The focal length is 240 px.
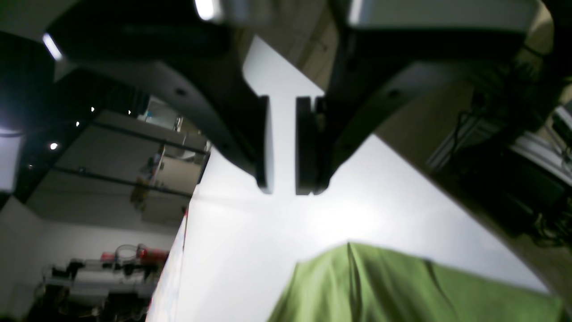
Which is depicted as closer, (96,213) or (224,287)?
(224,287)

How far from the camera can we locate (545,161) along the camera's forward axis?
2.089 ft

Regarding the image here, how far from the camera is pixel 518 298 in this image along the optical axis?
0.10m

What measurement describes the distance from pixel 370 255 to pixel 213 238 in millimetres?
525

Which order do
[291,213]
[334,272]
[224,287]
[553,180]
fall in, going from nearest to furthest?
[334,272] → [291,213] → [224,287] → [553,180]

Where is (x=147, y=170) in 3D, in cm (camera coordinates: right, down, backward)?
(-226.6, 15.3, -395.5)

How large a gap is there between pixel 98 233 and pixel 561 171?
4391 millimetres

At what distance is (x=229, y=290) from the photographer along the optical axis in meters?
0.42

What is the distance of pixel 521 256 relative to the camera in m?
0.11

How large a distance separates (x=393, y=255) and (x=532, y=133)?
82.3 cm

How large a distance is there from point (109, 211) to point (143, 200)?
1.431 feet

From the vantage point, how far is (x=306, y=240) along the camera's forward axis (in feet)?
0.86

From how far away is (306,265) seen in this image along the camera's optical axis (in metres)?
0.24

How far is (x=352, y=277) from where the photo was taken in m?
0.18

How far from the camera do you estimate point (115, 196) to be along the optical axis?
3.72m

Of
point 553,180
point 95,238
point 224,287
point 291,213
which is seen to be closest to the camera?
point 291,213

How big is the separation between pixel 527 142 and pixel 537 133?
3.7 cm

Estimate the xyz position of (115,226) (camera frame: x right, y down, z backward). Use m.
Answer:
(-2.448, 0.943, -3.490)

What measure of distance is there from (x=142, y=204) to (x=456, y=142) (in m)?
4.16

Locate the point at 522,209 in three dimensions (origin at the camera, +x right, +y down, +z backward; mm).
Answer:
(656, 132, -664)

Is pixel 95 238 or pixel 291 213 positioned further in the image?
pixel 95 238

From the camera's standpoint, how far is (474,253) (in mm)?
128

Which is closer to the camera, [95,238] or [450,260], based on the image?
[450,260]
